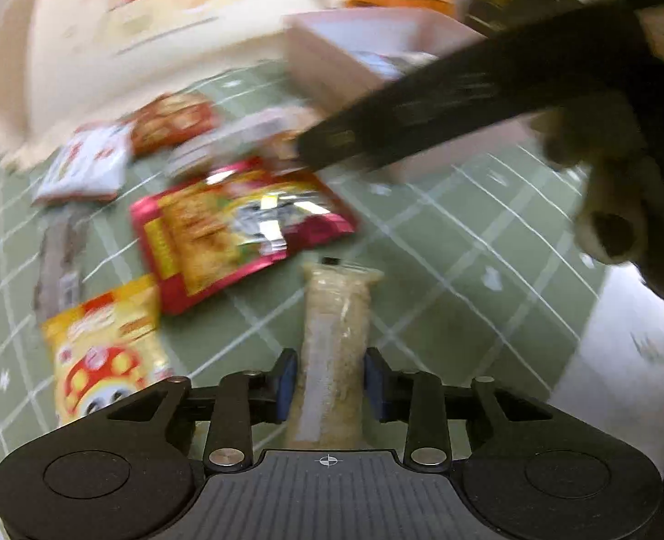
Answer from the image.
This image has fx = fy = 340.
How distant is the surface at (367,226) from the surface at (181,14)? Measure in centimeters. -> Straight line: 30.4 centimeters.
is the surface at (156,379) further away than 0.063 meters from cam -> yes
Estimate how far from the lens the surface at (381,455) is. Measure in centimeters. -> I'd estimate 6.2 centimeters.
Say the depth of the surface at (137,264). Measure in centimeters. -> Approximately 18.6 centimeters.
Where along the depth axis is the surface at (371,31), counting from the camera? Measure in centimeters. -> 31.2 centimeters, roughly.
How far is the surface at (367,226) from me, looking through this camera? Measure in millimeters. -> I'd estimate 211 millimeters.
